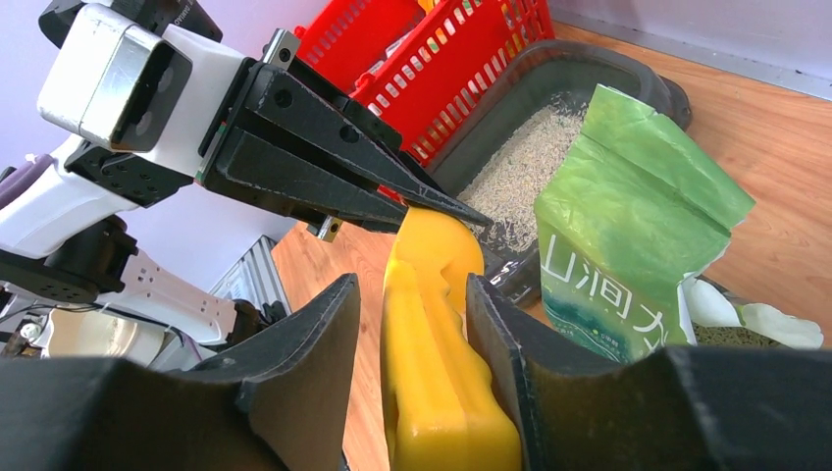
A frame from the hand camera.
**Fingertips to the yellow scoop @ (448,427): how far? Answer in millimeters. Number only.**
75

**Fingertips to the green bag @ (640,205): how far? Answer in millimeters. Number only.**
201

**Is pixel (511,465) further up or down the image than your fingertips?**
down

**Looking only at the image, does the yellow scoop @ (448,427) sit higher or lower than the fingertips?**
lower

